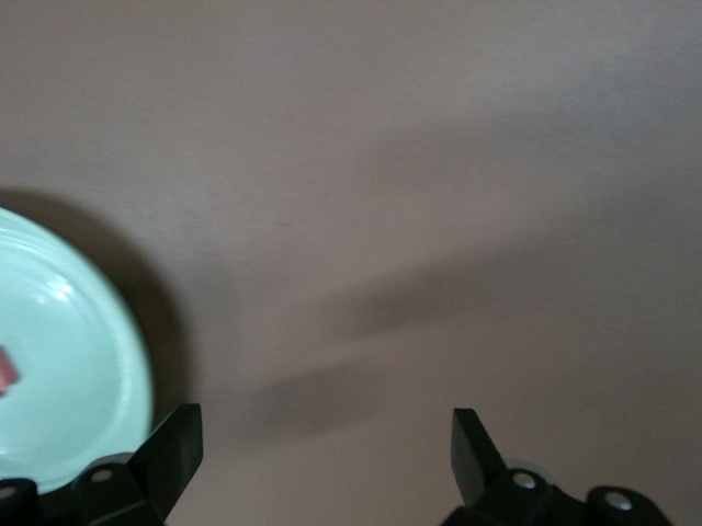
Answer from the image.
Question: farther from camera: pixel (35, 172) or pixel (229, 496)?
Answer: Pixel (229, 496).

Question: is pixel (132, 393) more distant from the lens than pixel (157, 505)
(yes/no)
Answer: Yes.

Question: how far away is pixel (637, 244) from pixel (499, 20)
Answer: 13.9 cm.

